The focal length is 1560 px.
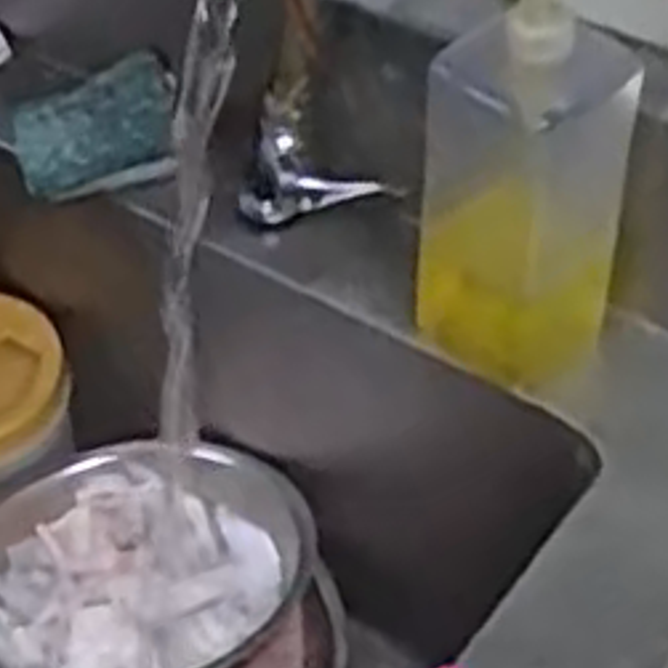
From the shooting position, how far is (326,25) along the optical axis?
88.6 centimetres

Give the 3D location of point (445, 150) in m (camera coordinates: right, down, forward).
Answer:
(0.057, -0.095, 0.807)

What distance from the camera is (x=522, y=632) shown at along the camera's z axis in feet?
2.406

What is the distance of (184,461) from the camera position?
104.6cm

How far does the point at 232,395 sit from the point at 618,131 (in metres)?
0.468

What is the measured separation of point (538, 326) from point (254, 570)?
276mm

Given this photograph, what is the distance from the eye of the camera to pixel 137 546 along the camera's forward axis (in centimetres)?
99.3

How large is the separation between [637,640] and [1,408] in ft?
1.612

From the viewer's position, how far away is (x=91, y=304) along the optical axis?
1166 mm

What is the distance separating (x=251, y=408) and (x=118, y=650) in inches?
9.64

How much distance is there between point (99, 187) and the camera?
96.5 cm

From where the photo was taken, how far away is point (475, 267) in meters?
0.847

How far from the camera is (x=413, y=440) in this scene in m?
1.002

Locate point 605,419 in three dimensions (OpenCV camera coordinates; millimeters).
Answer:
(140, 44, 828)

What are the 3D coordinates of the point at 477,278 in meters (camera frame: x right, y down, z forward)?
(0.076, -0.030, 0.848)

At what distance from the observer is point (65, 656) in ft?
3.147

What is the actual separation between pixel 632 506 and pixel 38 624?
0.405 metres
